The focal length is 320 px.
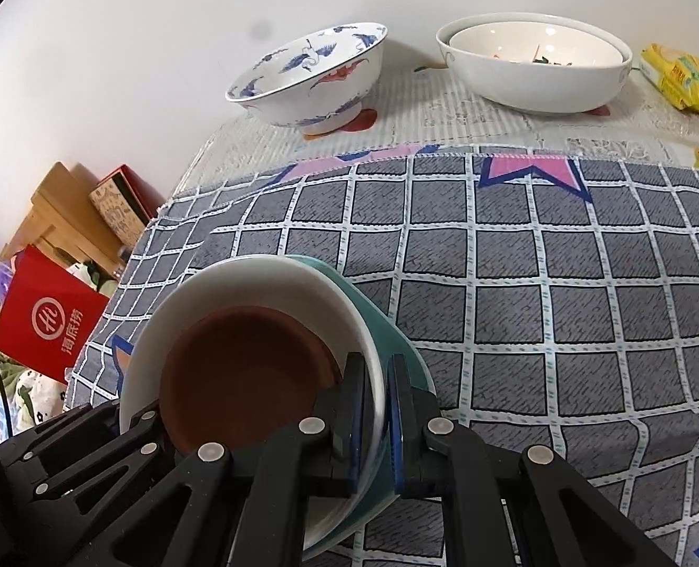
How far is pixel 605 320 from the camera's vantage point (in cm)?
13.2

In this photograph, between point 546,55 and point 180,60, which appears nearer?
point 546,55

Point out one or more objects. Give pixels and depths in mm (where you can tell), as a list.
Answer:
- red bag [49, 322]
- wooden shelf [54, 217]
- grey checked cloth [579, 291]: 146 mm

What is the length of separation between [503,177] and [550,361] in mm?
129

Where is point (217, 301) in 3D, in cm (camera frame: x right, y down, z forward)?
(-6.4, 0.9, 14.9)

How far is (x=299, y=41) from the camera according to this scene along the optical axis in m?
0.322

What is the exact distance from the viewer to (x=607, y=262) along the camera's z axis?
0.146 m

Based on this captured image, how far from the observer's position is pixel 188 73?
382 mm

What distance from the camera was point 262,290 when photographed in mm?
144

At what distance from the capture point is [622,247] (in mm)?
145

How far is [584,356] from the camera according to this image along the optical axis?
128 millimetres

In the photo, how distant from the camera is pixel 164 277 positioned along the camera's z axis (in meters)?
0.266

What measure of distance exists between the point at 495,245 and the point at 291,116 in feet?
0.700

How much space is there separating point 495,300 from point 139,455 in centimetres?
17.8

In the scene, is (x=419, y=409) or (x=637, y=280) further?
(x=637, y=280)

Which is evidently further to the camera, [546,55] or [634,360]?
[546,55]

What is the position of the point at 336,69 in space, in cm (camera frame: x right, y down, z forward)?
(-1.4, -17.4, 22.3)

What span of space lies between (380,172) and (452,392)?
157mm
